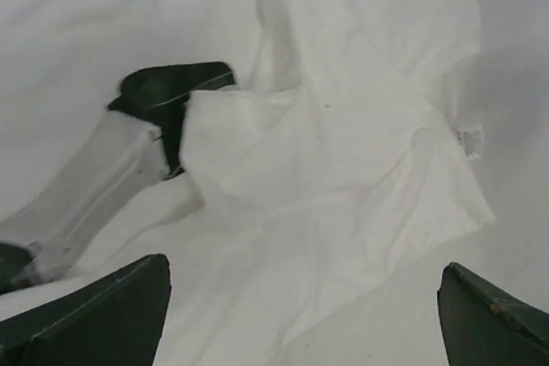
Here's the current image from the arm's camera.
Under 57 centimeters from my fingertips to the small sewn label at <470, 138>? Yes
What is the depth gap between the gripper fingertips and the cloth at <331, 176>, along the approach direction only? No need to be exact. Roughly 7 inches ahead of the tips.
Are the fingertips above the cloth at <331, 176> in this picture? No.
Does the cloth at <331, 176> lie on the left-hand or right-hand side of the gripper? Going by the photo, right.
